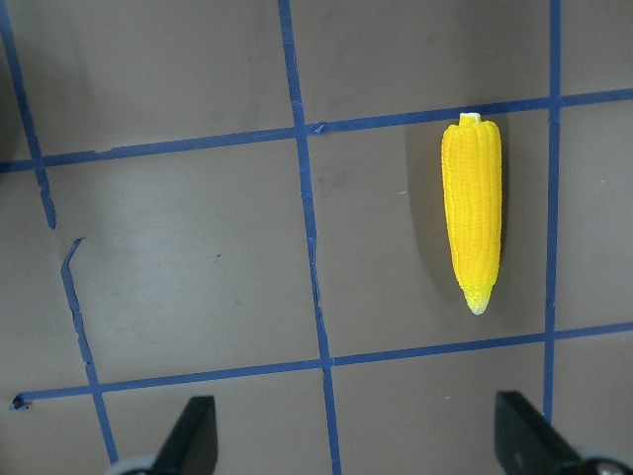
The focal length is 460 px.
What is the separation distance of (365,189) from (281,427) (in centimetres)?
27.6

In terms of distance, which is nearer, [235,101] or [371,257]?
[235,101]

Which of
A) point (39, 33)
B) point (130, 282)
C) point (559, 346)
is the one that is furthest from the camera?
point (559, 346)

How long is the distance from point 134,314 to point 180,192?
13.6 centimetres

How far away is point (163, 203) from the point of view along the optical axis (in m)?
0.434

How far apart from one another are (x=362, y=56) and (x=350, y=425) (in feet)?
1.241

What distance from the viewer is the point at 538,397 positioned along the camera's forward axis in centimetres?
50.2

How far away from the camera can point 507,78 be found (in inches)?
16.27

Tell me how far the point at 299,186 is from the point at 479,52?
20.0 cm

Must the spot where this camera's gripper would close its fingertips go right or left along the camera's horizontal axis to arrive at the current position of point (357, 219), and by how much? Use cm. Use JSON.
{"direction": "right", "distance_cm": 2.6}

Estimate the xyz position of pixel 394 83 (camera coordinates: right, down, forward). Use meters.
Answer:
(0.068, -0.139, 0.412)

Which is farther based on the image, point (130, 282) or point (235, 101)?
point (130, 282)

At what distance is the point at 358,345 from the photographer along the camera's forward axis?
1.571 ft

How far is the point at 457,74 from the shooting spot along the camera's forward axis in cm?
41.1

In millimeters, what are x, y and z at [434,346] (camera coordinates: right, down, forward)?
(122, 113, 482)

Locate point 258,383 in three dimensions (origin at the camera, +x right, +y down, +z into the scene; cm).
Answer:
(-6.3, 15.3, 48.7)

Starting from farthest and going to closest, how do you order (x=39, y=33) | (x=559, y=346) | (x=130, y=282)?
(x=559, y=346) > (x=130, y=282) > (x=39, y=33)

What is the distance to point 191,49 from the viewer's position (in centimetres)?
39.9

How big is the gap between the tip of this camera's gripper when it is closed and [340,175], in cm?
29.6

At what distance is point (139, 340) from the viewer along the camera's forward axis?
47.1 cm

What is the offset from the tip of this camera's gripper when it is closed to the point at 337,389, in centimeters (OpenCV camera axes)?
(0.9, 10.3, 33.2)

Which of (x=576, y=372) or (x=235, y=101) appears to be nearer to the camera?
(x=235, y=101)

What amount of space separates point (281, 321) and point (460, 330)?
18.6cm

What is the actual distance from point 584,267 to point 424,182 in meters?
0.189

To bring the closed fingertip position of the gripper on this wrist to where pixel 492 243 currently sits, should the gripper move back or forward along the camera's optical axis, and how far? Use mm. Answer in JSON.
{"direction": "forward", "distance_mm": 247}

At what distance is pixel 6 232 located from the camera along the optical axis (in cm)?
43.7

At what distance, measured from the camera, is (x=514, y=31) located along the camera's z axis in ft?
1.322
